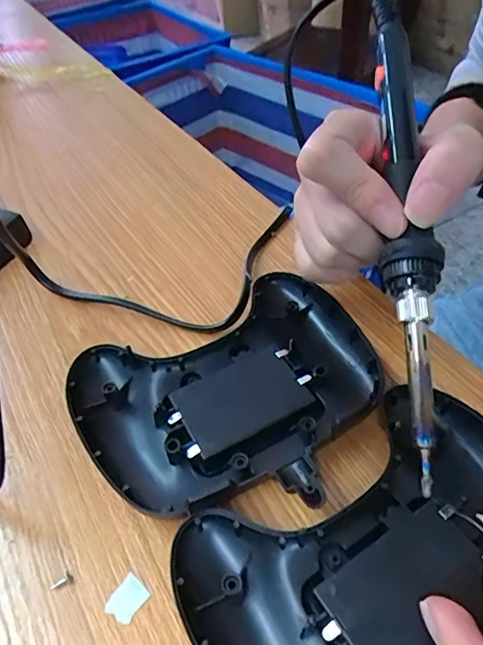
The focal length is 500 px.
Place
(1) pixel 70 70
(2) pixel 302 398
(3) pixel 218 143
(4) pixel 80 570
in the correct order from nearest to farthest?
(4) pixel 80 570 → (2) pixel 302 398 → (1) pixel 70 70 → (3) pixel 218 143

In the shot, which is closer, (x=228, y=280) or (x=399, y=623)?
(x=399, y=623)

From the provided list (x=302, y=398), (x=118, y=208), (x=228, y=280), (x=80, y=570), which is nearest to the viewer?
(x=80, y=570)

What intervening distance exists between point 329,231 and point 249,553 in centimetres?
12.0

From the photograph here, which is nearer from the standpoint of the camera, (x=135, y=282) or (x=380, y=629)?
(x=380, y=629)

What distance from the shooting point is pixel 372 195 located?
0.589 feet

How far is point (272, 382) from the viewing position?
0.210 meters

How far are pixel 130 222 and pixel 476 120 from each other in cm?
24.3

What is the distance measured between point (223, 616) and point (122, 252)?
20.6 cm

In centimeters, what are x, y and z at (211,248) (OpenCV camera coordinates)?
(-1.8, -4.4, 29.7)

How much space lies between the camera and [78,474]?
0.199 metres

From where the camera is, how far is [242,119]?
66.72 inches

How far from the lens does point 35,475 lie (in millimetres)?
200

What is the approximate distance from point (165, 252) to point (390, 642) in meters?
0.225

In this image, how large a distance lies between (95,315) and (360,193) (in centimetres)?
15.2

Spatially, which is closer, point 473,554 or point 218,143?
point 473,554

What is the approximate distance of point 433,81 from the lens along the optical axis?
227.8cm

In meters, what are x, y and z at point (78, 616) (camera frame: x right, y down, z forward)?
(-0.053, 0.096, 0.163)

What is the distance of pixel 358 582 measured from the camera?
0.154 m

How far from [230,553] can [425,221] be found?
5.20 inches

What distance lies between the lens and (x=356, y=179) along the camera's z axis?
17.9 centimetres

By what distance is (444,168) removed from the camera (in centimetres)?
17.7

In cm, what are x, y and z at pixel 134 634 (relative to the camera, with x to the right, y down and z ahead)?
(-3.4, 9.9, 15.9)
